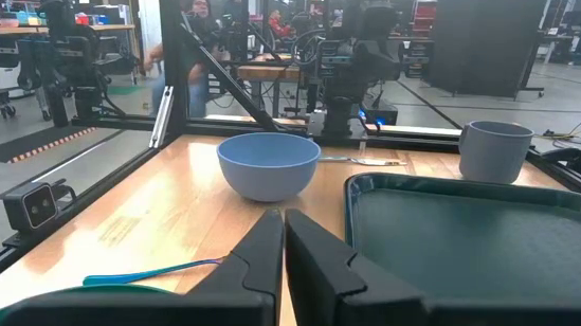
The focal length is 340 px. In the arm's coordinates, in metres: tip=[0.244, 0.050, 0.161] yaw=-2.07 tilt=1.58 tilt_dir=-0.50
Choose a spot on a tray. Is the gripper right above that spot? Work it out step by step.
Tray: pixel (471, 239)
Going straight down, the gripper lands: below the picture
Offset right in the picture ≈ 0.256 m
Offset up in the picture ≈ 0.256 m
Picture right, in the arm's axes = (cos(yaw), sin(yaw)) = (cos(-2.07), sin(-2.07)) = (-0.479, -0.878)
Picture up, in the arm's axes = (-sin(yaw), cos(yaw)) = (0.878, -0.479)
Move = offset right × picture right + offset up × picture up = 0.256 × (-0.479, -0.878) + 0.256 × (0.878, -0.479) = (0.102, -0.347) m
Goal = tip + move = (0.244, 0.050) + (0.102, -0.347) = (0.346, -0.297) m
Distance to move = √(0.102² + (-0.347)²) = 0.362 m
Lined up (within 0.02 m)? 0.362 ≥ 0.02, so no
